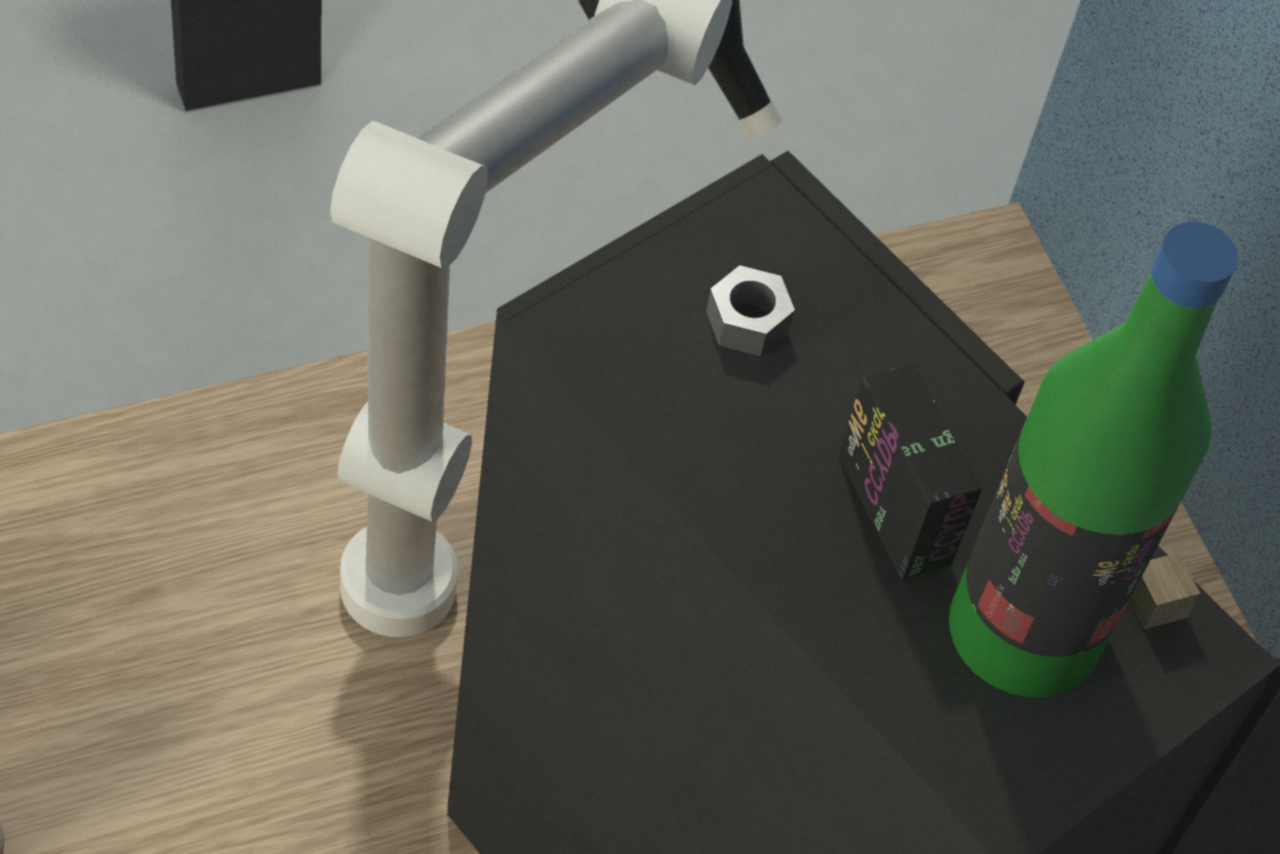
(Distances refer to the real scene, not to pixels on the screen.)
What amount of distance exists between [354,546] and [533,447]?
0.544 m

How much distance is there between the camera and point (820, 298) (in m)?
1.363

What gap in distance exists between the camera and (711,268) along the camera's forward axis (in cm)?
136.7

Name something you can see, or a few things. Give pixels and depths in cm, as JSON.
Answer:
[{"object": "cube", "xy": [1164, 592], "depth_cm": 125.5}, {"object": "nut", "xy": [758, 295], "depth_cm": 134.8}]

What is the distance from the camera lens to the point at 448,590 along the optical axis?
1.887m

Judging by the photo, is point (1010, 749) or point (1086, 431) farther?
point (1010, 749)

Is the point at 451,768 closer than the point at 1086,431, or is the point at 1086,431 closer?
the point at 1086,431

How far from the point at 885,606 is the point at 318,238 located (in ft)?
6.418

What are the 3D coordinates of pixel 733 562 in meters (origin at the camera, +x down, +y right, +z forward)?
(0.066, 0.046, 1.267)

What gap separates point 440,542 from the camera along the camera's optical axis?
6.254 ft

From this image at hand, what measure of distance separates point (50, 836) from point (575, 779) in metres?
0.424

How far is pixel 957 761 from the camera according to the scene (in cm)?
121.9

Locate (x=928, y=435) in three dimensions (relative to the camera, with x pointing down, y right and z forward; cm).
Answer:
(0.4, 13.8, 123.4)

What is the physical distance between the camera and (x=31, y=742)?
1821 millimetres

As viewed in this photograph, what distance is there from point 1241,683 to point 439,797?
73.1 cm

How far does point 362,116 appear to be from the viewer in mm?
3238

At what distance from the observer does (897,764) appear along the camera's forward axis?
1.224 meters

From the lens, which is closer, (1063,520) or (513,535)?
(1063,520)
